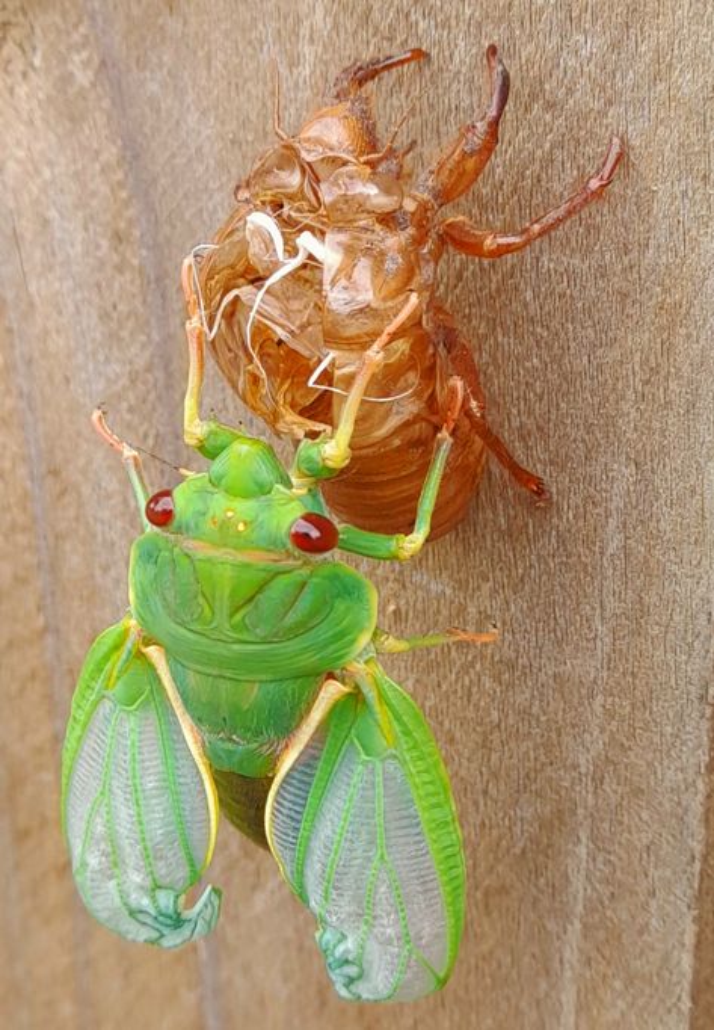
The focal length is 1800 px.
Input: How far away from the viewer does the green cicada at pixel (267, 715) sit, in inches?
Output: 5.6 inches
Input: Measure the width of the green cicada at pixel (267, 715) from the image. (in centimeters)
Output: 3.4 centimeters
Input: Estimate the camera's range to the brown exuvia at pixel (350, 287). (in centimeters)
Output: 13.7 centimeters
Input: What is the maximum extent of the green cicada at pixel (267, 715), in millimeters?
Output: 57 millimeters
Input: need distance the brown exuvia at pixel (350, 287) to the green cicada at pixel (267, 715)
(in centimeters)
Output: 3.4 centimeters
